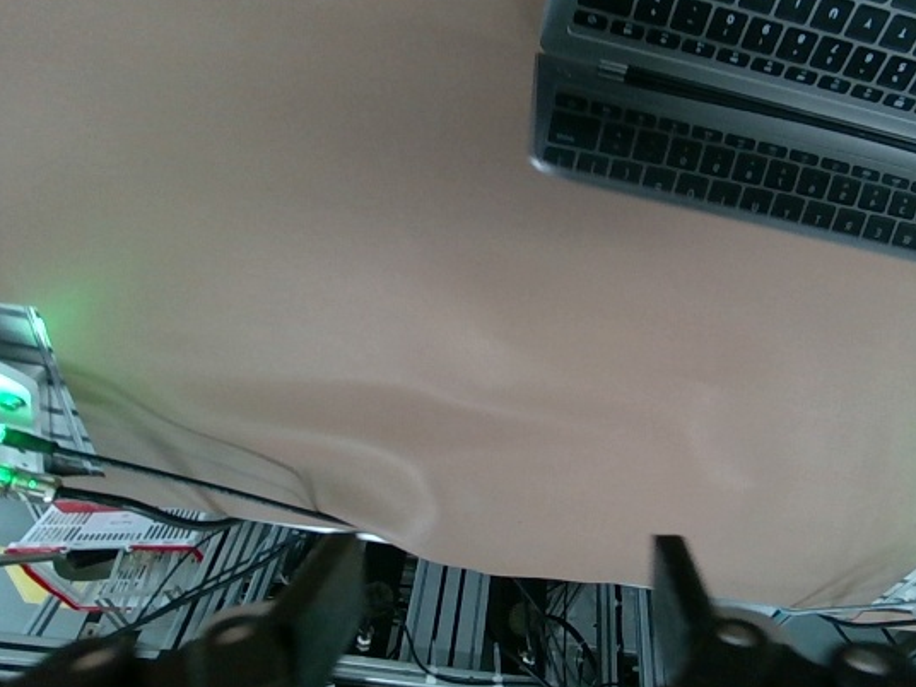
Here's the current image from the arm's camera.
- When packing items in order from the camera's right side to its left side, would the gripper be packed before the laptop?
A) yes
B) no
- B)
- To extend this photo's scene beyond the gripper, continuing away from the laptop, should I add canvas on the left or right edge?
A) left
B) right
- A)
